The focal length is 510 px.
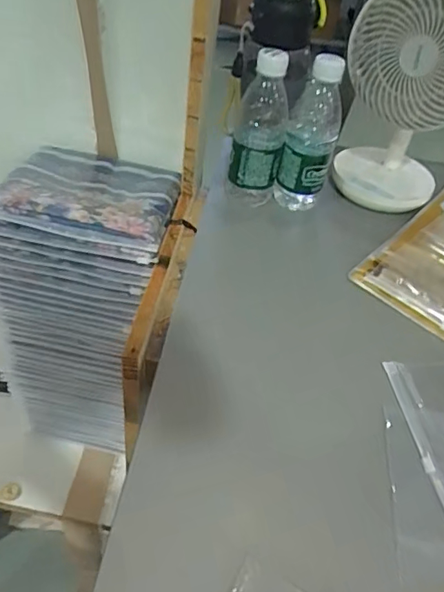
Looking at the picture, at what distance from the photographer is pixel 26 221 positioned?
51.8 centimetres

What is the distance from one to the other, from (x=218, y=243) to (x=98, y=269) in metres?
0.142

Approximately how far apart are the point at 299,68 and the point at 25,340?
0.481m

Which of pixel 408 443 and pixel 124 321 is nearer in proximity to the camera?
pixel 408 443

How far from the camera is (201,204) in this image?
2.160 feet

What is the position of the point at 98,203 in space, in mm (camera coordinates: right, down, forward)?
(-136, -102, 558)

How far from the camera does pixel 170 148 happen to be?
667mm

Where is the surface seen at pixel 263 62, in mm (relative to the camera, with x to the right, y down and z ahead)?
(44, -245, 532)

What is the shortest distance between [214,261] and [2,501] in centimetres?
45.9

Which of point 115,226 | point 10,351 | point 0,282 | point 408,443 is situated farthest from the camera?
point 10,351

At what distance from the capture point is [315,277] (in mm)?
556

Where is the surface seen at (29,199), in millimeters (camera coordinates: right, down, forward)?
(-200, -100, 528)

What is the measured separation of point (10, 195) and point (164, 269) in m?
0.176

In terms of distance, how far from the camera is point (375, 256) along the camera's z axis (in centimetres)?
57.3

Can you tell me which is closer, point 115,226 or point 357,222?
point 115,226

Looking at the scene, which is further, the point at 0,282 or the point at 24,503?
the point at 24,503

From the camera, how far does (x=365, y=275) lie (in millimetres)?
556

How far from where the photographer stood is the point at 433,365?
0.473m

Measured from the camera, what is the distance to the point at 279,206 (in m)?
0.637

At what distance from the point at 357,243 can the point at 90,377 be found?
38.0 cm

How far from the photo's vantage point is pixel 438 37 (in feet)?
1.727

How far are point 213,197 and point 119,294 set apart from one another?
7.48 inches

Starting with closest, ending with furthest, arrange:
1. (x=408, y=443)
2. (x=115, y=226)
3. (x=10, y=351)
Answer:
(x=408, y=443) < (x=115, y=226) < (x=10, y=351)
